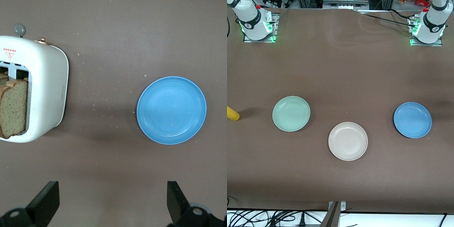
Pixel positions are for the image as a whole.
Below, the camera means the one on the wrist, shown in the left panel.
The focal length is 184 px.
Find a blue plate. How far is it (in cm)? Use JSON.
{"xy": [171, 110], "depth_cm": 53.8}
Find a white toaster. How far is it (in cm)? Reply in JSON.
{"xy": [43, 76], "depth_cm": 37.4}
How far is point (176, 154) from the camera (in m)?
0.575
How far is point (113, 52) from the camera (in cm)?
50.7
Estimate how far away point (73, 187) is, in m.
0.607
